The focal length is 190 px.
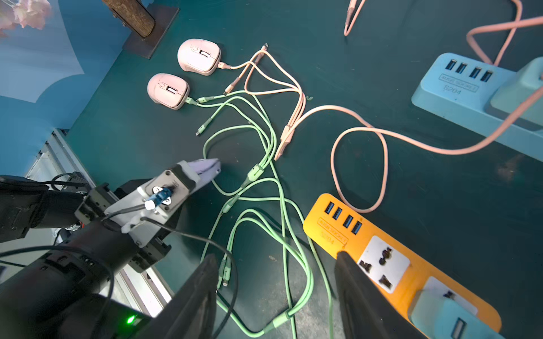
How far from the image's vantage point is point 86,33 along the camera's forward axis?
1.650 ft

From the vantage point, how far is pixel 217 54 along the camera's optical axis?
0.365 metres

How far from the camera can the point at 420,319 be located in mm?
143

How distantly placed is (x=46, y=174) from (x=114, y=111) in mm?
247

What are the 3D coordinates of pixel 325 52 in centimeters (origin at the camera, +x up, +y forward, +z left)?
(15.9, 30.5, -8.6)

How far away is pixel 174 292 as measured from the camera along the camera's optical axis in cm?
27.6

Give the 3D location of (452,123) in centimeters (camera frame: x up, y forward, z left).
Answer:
(3.8, 21.9, -20.8)

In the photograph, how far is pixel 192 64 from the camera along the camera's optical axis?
37.1cm

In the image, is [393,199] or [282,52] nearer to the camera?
[393,199]

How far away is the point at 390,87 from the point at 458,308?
226 mm

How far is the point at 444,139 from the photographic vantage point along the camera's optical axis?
0.217m

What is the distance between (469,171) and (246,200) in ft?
0.860

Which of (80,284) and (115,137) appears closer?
(80,284)

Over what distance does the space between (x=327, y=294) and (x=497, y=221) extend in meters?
0.179

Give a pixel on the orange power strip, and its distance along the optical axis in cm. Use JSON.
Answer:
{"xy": [379, 257], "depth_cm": 18.3}

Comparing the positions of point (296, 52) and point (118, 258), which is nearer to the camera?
point (118, 258)

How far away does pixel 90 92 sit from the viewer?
22.13 inches

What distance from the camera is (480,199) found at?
0.192 meters
